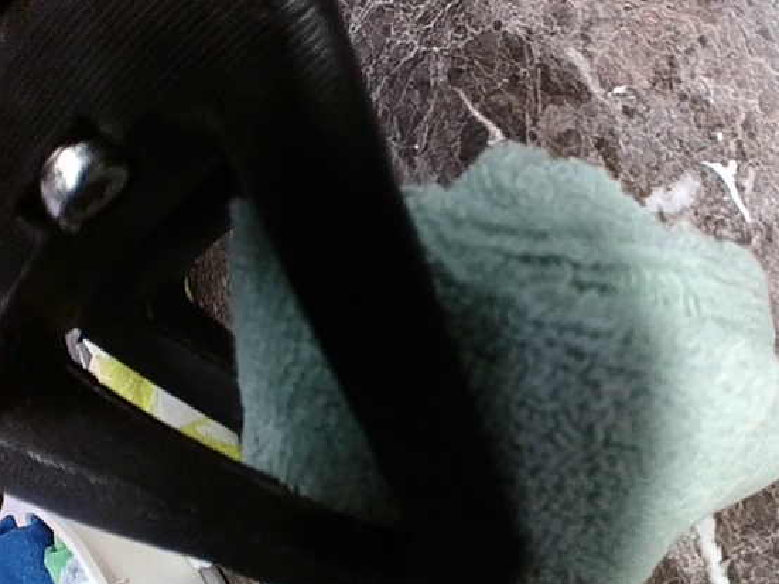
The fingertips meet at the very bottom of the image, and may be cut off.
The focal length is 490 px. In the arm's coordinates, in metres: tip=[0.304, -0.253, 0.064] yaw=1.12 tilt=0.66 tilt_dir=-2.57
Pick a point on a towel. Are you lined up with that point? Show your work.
Towel: pixel (641, 402)
Spot straight below the gripper: (525, 485)
Offset right in the image ≈ 0.041 m
Offset up in the image ≈ 0.048 m
Image right, in the arm's axes = (cos(yaw), sin(yaw)) = (cos(1.12), sin(1.12)) = (0.436, 0.900)
Image up, in the arm's axes = (-sin(yaw), cos(yaw)) = (-0.900, 0.436)
Move = offset right × image right + offset up × image up = 0.041 × (0.436, 0.900) + 0.048 × (-0.900, 0.436) = (-0.025, 0.058) m
Target = tip + move = (0.304, -0.253) + (-0.025, 0.058) = (0.279, -0.195) m
Length of the move = √((-0.025)² + 0.058²) = 0.063 m
Lined up (within 0.02 m)? 0.063 ≥ 0.02, so no
